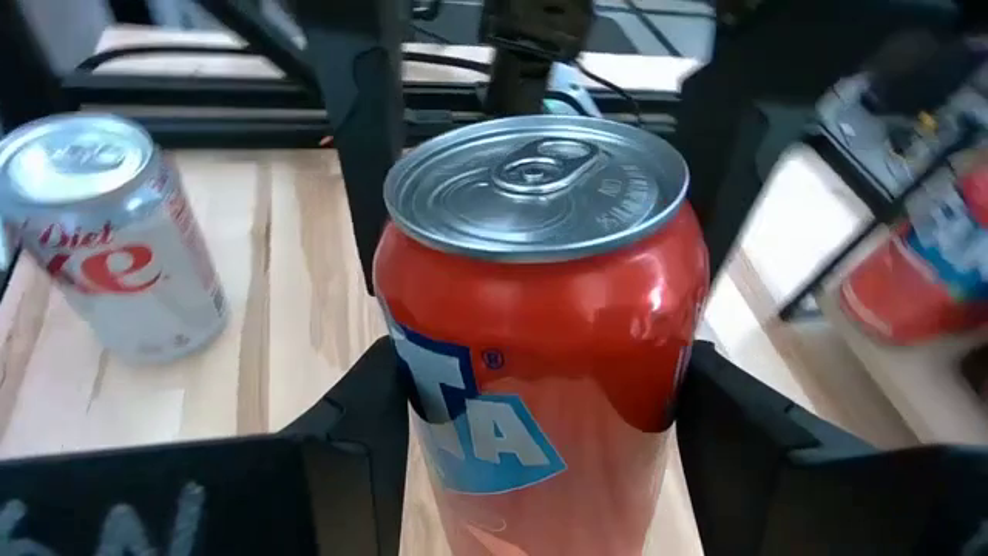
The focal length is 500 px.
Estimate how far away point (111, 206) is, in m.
0.197
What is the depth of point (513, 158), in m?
0.093
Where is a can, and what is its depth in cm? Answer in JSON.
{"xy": [544, 275], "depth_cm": 7.4}
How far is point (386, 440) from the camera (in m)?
0.065
